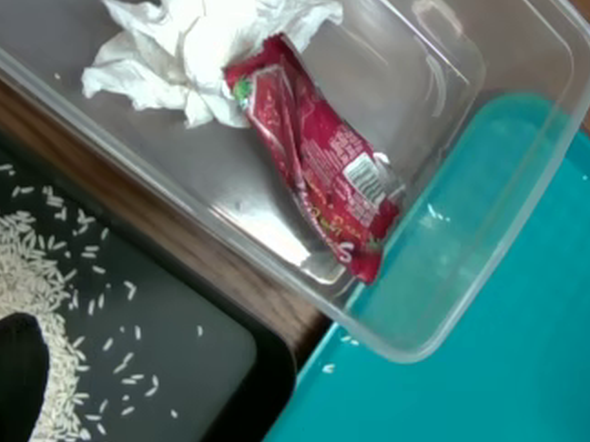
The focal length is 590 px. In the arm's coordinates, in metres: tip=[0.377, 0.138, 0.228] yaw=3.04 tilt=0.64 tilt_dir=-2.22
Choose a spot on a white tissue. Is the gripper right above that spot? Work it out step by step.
White tissue: pixel (226, 6)
Where the gripper would land: (169, 235)
Offset right in the picture ≈ 0.017 m
Offset up in the picture ≈ 0.109 m
Picture right, in the arm's axes = (cos(yaw), sin(yaw)) = (cos(3.04), sin(3.04)) = (-0.995, 0.101)
Picture up, in the arm's axes = (-sin(yaw), cos(yaw)) = (-0.101, -0.995)
Move = offset right × picture right + offset up × picture up = 0.017 × (-0.995, 0.101) + 0.109 × (-0.101, -0.995) = (-0.028, -0.107) m
Goal = tip + move = (0.377, 0.138) + (-0.028, -0.107) = (0.349, 0.031) m
Length of the move = √((-0.028)² + (-0.107)²) = 0.111 m
Lined up (within 0.02 m)? 0.111 ≥ 0.02, so no
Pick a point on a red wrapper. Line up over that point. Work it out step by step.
Red wrapper: pixel (339, 179)
Where the gripper would land: (169, 235)
Offset right in the picture ≈ 0.086 m
Offset up in the picture ≈ 0.031 m
Picture right, in the arm's axes = (cos(yaw), sin(yaw)) = (cos(3.04), sin(3.04)) = (-0.995, 0.101)
Picture up, in the arm's axes = (-sin(yaw), cos(yaw)) = (-0.101, -0.995)
Move = offset right × picture right + offset up × picture up = 0.086 × (-0.995, 0.101) + 0.031 × (-0.101, -0.995) = (-0.089, -0.022) m
Goal = tip + move = (0.377, 0.138) + (-0.089, -0.022) = (0.288, 0.116) m
Length of the move = √((-0.089)² + (-0.022)²) = 0.092 m
Already lined up (within 0.02 m)? 0.092 ≥ 0.02, so no
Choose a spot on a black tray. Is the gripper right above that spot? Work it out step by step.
Black tray: pixel (223, 370)
Where the gripper would land: (169, 235)
Offset right in the picture ≈ 0.029 m
Offset up in the picture ≈ -0.072 m
Picture right, in the arm's axes = (cos(yaw), sin(yaw)) = (cos(3.04), sin(3.04)) = (-0.995, 0.101)
Picture up, in the arm's axes = (-sin(yaw), cos(yaw)) = (-0.101, -0.995)
Move = offset right × picture right + offset up × picture up = 0.029 × (-0.995, 0.101) + (-0.072) × (-0.101, -0.995) = (-0.022, 0.075) m
Goal = tip + move = (0.377, 0.138) + (-0.022, 0.075) = (0.355, 0.213) m
Length of the move = √((-0.022)² + 0.075²) = 0.078 m
Lined up (within 0.02 m)? 0.078 ≥ 0.02, so no
